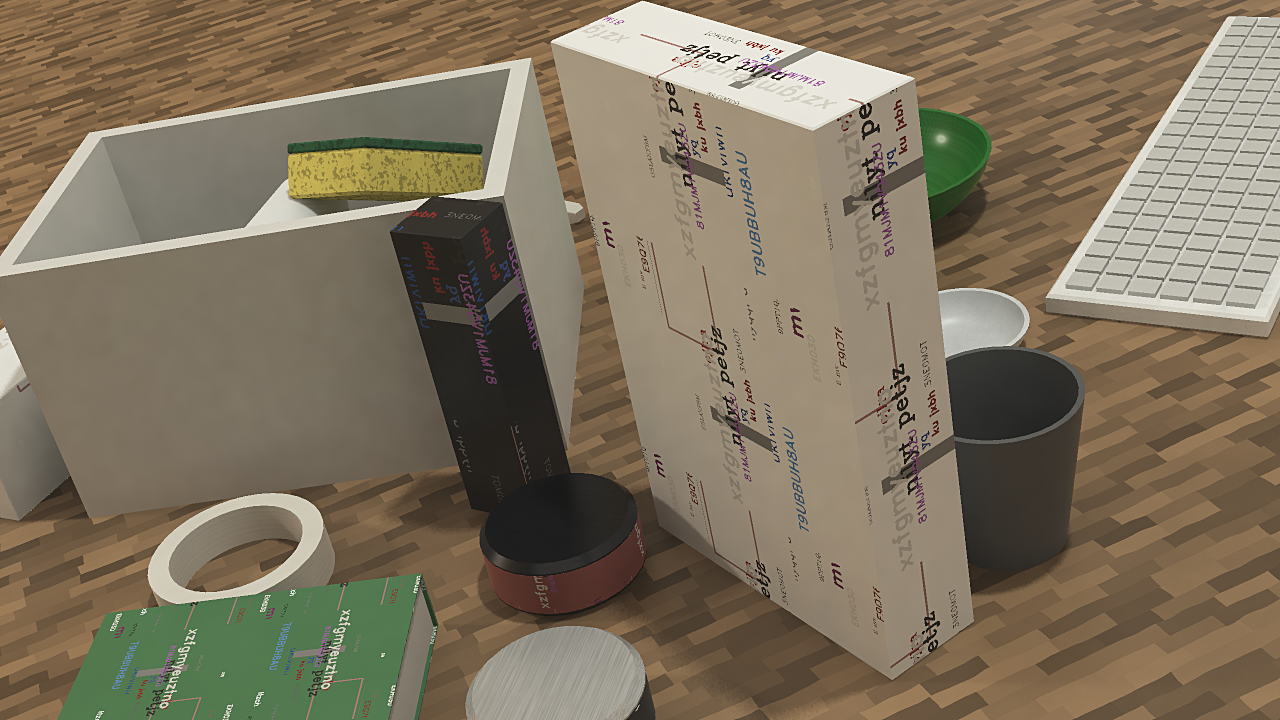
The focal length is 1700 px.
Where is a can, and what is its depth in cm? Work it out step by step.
Position in the image: (563, 544)
Edges: (485, 563), (640, 525)
Size in pixels = √((640 − 485)² + (563 − 525)²) = 160 px
Actual size ≈ 8.2 cm
Depth = focal length × actual size ÷ size in pixels = 1700 × 8.2 ÷ 160 = 87.1 cm
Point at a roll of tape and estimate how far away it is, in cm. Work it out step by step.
Position in the image: (239, 530)
Edges: (152, 557), (327, 535)
Size in pixels = √((327 − 152)² + (557 − 535)²) = 176 px
Actual size ≈ 10.1 cm
Depth = focal length × actual size ÷ size in pixels = 1700 × 10.1 ÷ 176 = 97.6 cm
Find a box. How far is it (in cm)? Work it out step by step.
Position in the image: (778, 317)
Edges: (724, 24), (868, 663)
Size in pixels = √((868 − 724)² + (663 − 24)²) = 655 px
Actual size ≈ 30.4 cm
Depth = focal length × actual size ÷ size in pixels = 1700 × 30.4 ÷ 655 = 78.9 cm
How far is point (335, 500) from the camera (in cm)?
100.8
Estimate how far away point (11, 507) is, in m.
1.048
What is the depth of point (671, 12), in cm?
78.3
